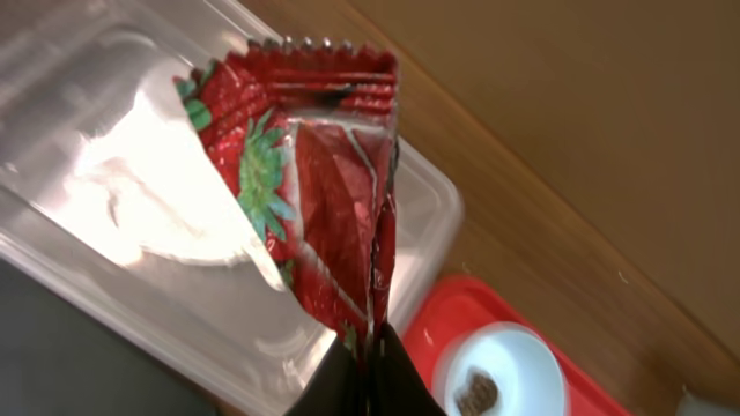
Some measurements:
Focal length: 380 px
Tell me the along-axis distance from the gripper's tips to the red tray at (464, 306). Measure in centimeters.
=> 21.4
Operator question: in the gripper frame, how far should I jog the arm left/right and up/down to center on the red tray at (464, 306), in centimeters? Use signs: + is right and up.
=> (9.1, -17.2)
